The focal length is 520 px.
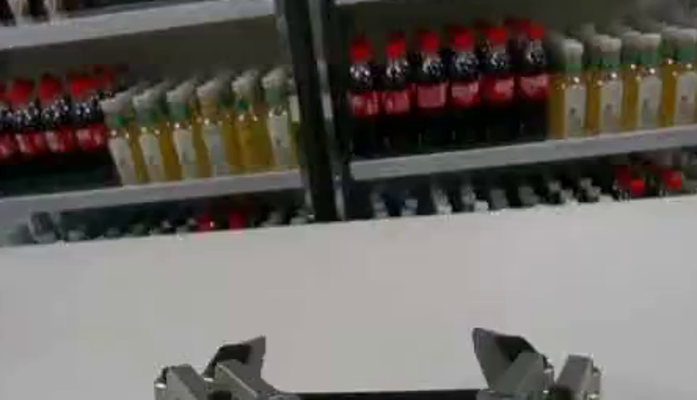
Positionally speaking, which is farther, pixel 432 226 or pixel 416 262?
pixel 432 226

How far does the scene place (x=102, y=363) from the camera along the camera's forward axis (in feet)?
1.354

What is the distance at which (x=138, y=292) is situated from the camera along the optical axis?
524mm

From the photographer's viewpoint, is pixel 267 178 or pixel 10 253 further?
pixel 267 178

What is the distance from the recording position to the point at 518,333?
0.382 metres

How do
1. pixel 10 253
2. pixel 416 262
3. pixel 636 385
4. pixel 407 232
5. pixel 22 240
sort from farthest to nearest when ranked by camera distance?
1. pixel 22 240
2. pixel 10 253
3. pixel 407 232
4. pixel 416 262
5. pixel 636 385

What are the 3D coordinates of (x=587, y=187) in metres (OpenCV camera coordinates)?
(0.564, -0.029, 1.211)

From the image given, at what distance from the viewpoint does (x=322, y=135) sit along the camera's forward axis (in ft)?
3.397

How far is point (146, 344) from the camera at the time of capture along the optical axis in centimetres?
43.1

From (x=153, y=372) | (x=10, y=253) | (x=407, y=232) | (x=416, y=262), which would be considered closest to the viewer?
(x=153, y=372)

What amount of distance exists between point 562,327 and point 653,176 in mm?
952

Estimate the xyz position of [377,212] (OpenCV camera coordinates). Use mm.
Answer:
(70, 31, 1240)

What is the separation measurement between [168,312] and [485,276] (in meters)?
0.294

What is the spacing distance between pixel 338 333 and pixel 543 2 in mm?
1188

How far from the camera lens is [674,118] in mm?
1077

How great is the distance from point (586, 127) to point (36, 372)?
106.7cm

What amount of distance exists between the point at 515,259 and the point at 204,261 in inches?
13.15

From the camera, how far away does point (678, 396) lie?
0.988ft

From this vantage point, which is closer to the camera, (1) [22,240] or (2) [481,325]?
(2) [481,325]

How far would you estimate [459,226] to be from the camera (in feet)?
1.919

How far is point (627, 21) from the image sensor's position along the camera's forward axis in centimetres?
132.1

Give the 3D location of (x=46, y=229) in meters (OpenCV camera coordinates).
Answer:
(-0.804, 0.080, 1.393)

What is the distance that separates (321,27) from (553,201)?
657 millimetres
